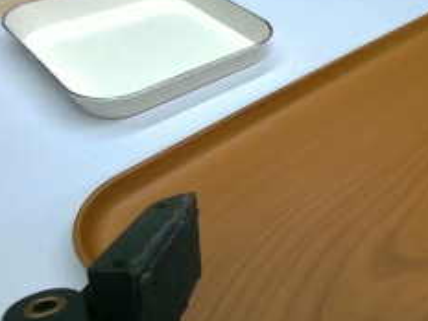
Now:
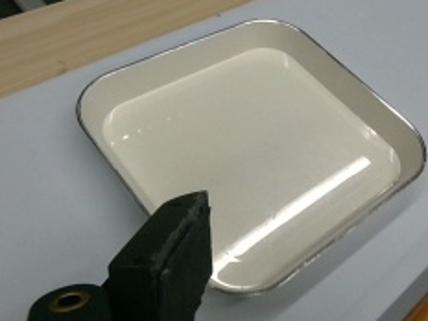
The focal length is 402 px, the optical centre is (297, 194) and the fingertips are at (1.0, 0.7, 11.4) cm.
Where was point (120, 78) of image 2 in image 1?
[40, 8]
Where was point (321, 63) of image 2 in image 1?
out of view
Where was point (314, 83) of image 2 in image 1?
[197, 13]
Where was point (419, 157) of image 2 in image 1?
[266, 32]
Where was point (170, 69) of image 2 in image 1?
[83, 6]
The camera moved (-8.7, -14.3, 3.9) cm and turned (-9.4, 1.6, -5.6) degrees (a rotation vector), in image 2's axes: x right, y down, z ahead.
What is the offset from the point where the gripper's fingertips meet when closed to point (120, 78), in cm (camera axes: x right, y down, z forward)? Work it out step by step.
Same point in image 1: (40, 8)
Lens distortion: small
Without the rotation = (40, 8) rotated by (9.4, -1.6, 5.6) degrees = (21, -113)
Shift in y = -113 - 78 = -191 px
Pixels from centre = -113 - 194 = -307 px
Depth = (focal length × move down - pixels from centre × move ahead) / shift = (402 × (-14.3) - (-307) × 3.9) / (-191) = (-5748.6 - (-1197.3)) / (-191) = -4551.3 / (-191) = 23.8 cm
Right of the camera = (x - centre x) × depth / focal length = (120 - 297) × 23.8 / 402 = -10.5 cm
Down from the camera = (y - centre y) × depth / focal length = (78 - 194) × 23.8 / 402 = -6.9 cm
From the fingertips = (right, down, depth) - fingertips = (-10.5, -6.9, 23.8) - (1.0, 0.7, 11.4) = (-11.5, -7.6, 12.4) cm
Between the fingers? no
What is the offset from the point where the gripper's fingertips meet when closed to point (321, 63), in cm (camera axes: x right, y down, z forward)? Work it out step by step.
Same point in image 1: out of view, so can't triangulate
Estimated depth ≈ 26.8 cm
Right of the camera = (x - centre x) × depth / focal length = (321 - 297) × 26.8 / 402 = 1.6 cm
Down from the camera = (y - centre y) × depth / focal length = (63 - 194) × 26.8 / 402 = -8.7 cm
From the fingertips = (right, down, depth) - fingertips = (1.6, -8.7, 26.8) - (1.0, 0.7, 11.4) = (0.6, -9.4, 15.4) cm
Between the fingers? no
